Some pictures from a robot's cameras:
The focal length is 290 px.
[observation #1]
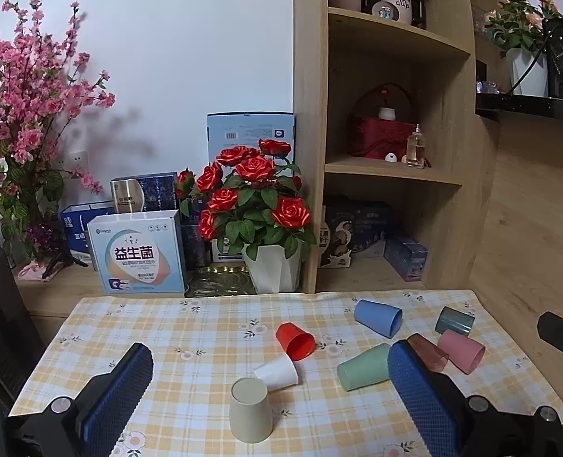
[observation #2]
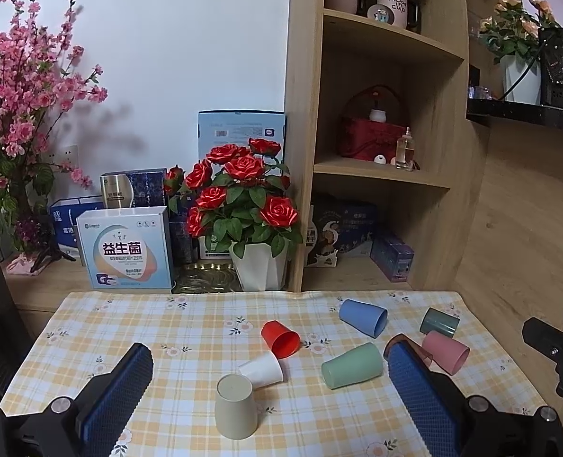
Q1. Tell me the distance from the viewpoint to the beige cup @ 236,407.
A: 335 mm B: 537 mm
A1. A: 335 mm

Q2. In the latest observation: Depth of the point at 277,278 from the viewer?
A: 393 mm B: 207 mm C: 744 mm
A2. C: 744 mm

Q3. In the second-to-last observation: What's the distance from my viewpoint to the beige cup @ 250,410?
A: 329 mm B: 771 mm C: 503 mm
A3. A: 329 mm

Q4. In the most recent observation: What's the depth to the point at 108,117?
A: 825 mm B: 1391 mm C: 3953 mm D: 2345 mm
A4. A: 825 mm

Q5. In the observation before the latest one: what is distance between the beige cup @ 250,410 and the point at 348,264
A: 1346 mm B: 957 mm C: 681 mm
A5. C: 681 mm

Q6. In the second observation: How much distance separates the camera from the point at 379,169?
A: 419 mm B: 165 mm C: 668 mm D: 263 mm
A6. C: 668 mm

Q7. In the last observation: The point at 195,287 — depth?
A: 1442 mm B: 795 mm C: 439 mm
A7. B: 795 mm

